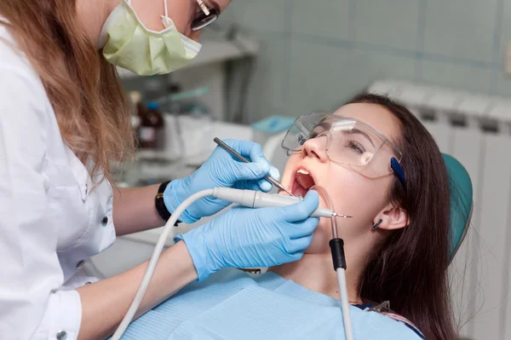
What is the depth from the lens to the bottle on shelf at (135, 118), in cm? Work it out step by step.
Edges: (136, 90), (136, 145)
Actual size across the view ~ 21.3 cm
Apparent size = 145 - 90 = 55 px
Focal length ~ 670 px
Depth = focal length * actual size / apparent size = 670 * 21.3 / 55 = 259.5 cm
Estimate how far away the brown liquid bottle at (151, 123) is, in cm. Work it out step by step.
Edges: (151, 105), (150, 149)
Actual size across the view ~ 16.5 cm
Apparent size = sqrt((151 - 150)**2 + (149 - 105)**2) = 44 px
Depth = focal length * actual size / apparent size = 670 * 16.5 / 44 = 251.2 cm
